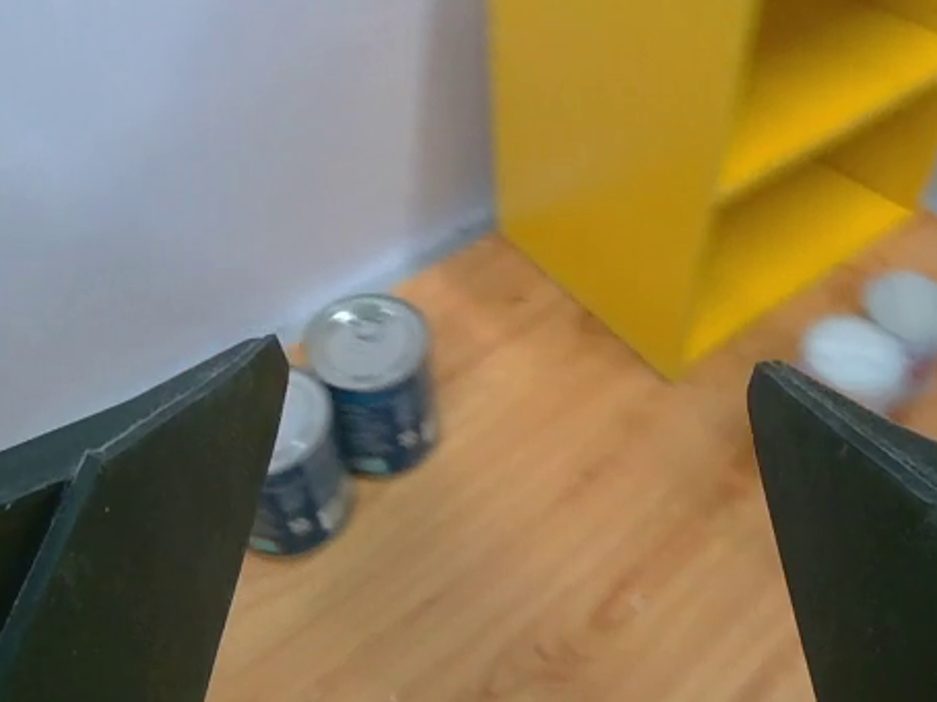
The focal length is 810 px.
As a diptych made by cutting this image in two, which panel shows the blue-striped can at (306, 502), left or right?
left

Looking through the wrist camera, on which side of the gripper would you find the silver-topped can at (370, 341): left or right?
left

